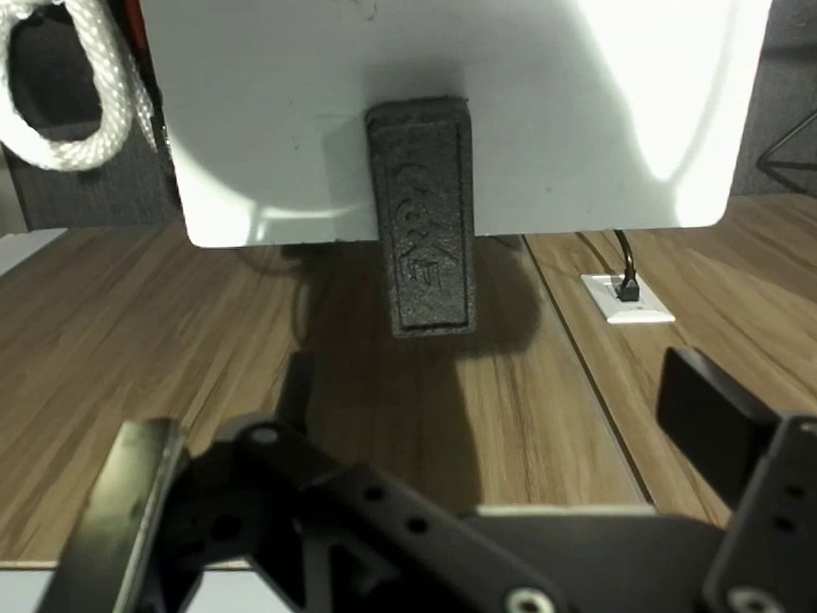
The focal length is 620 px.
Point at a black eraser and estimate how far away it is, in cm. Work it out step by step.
Position in the image: (425, 220)
Edges: (415, 99), (437, 336)
Span in the image = sqrt((437 - 415)**2 + (336 - 99)**2) = 238 px
Physical span ~ 12.0 cm
Depth = focal length * physical span / span in the image = 620 * 12.0 / 238 = 31.3 cm
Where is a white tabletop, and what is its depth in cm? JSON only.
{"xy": [562, 161], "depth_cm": 32.3}
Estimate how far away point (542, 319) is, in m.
0.79
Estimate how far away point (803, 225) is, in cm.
102.4
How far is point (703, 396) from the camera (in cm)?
14.0
